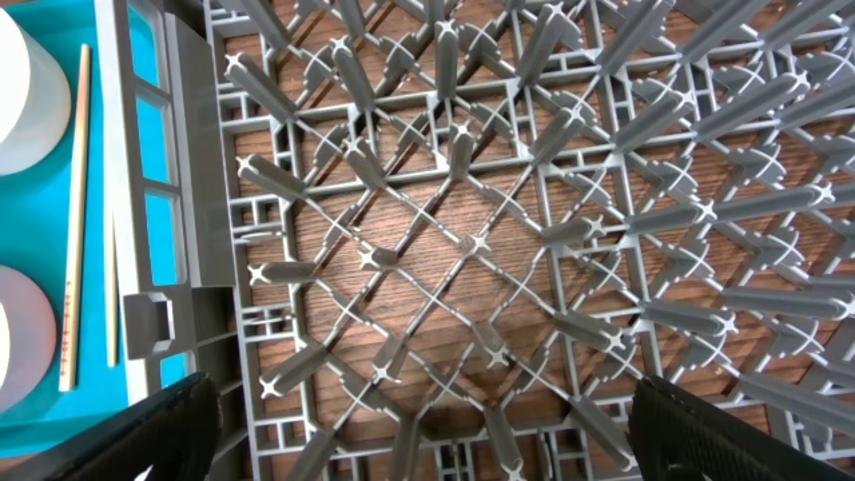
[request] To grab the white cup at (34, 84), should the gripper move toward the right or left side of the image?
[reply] left
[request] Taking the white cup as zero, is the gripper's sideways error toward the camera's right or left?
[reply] right
